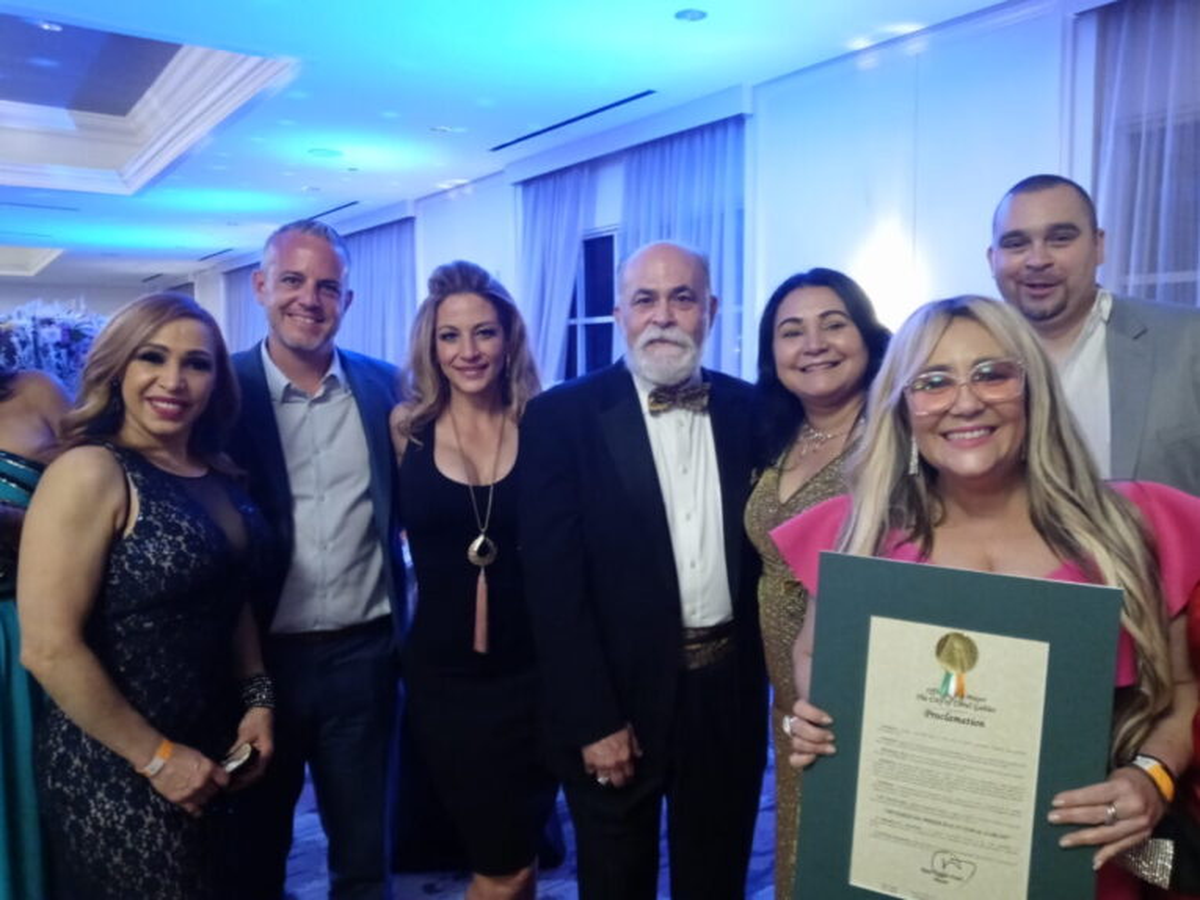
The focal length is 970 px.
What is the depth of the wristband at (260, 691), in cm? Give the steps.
Endpoints: (258, 672), (258, 708)
Actual span: about 5.6 cm
Span in pixels = 708 - 672 = 36 px
Depth = focal length * actual span / span in pixels = 970 * 5.6 / 36 = 150.9 cm
